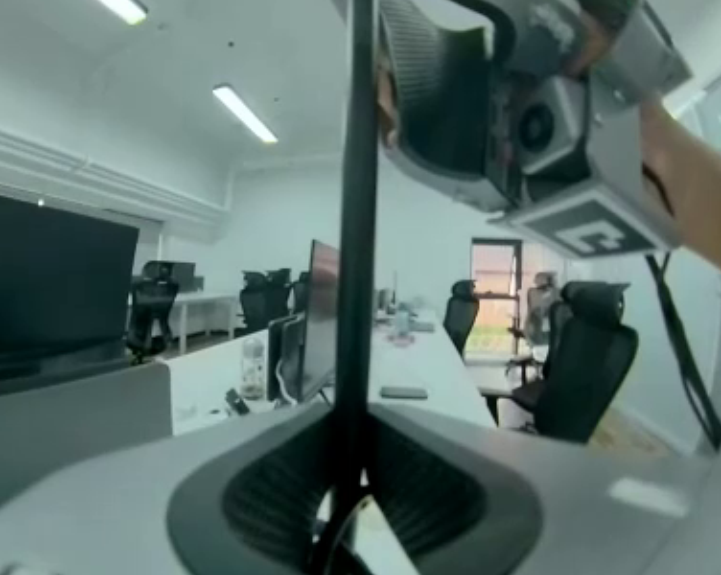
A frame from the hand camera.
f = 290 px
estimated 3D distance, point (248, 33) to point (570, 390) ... 3.70m
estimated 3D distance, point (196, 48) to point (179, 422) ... 3.45m
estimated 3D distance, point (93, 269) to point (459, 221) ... 4.29m
